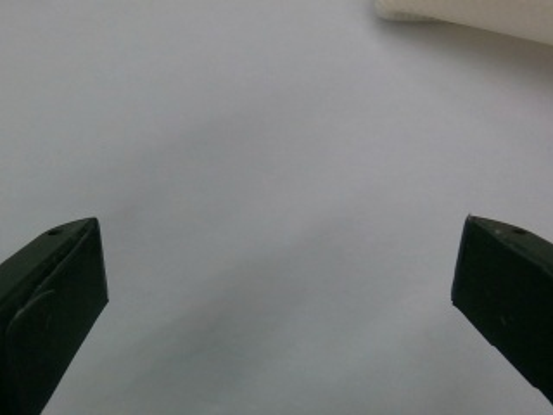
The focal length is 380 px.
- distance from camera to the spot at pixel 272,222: 0.166 m.
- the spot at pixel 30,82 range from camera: 0.189 m.
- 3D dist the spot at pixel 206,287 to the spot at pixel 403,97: 0.145 m.
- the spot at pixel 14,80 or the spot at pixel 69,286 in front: The spot at pixel 69,286.
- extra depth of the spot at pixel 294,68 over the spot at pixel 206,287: 0.062 m.
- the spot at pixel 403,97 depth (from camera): 0.208 m.
